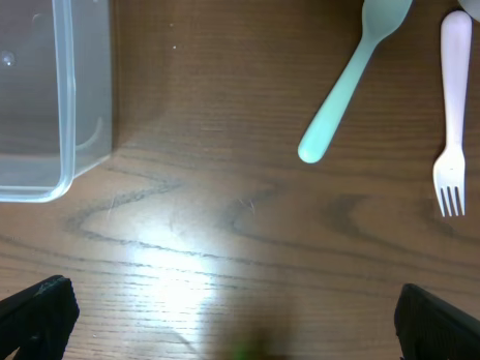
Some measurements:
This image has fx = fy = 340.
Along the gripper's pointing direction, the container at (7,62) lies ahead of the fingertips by 21.6cm.
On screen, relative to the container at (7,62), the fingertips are lower.
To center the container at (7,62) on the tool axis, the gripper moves 18.4cm to the left and 4.9cm up.
